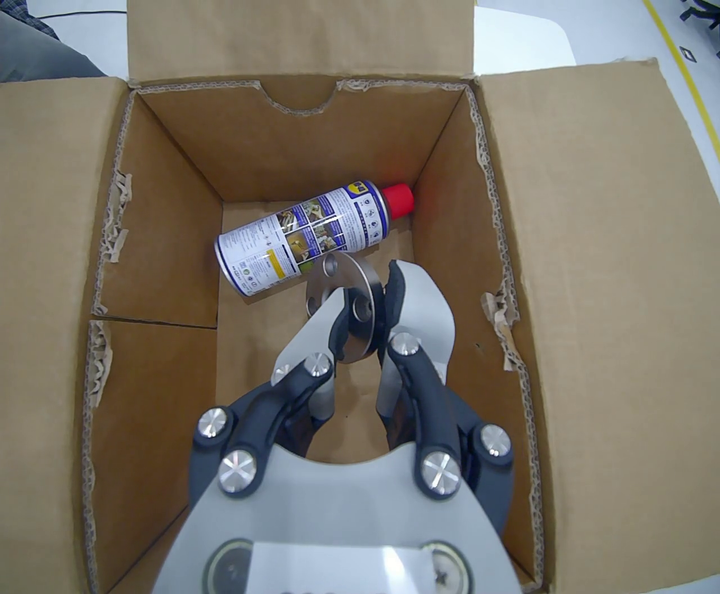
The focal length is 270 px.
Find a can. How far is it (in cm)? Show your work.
Location: (266, 252)
Opposite edges: (222, 270), (411, 194)
Span in pixels = sqrt((411 - 222)^2 + (270 - 194)^2) = 204 px
Physical span ≈ 19.5 cm
Distance = focal length * physical span / span in pixels = 270 * 19.5 / 204 = 25.8 cm
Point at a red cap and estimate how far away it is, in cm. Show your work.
Location: (398, 197)
Opposite edges: (394, 185), (404, 215)
Span in pixels = sqrt((404 - 394)^2 + (215 - 185)^2) = 32 px
Physical span ≈ 3.2 cm
Distance = focal length * physical span / span in pixels = 270 * 3.2 / 32 = 27.0 cm
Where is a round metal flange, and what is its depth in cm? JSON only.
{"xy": [333, 271], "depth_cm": 13.9}
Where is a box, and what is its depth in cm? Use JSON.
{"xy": [566, 205], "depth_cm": 14.2}
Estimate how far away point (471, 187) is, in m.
0.173
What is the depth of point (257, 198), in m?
0.306
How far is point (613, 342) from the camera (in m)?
0.127
